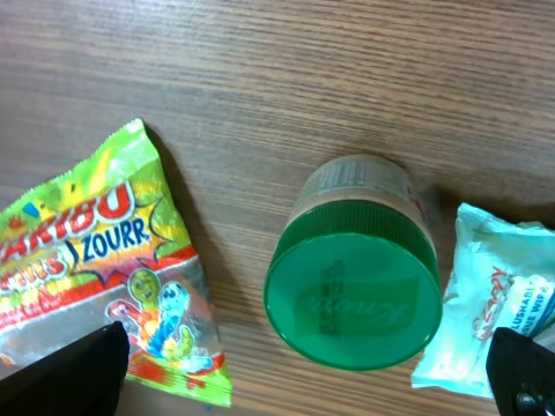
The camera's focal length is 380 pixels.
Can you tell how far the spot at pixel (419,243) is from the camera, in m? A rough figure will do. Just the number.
0.13
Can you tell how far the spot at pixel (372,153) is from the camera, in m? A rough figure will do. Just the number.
0.20
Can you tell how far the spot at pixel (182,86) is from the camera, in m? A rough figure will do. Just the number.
0.20
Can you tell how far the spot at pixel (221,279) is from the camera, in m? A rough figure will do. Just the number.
0.26
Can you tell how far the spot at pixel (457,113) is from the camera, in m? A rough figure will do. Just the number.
0.18
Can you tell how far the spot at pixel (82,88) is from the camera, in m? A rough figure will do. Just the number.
0.22
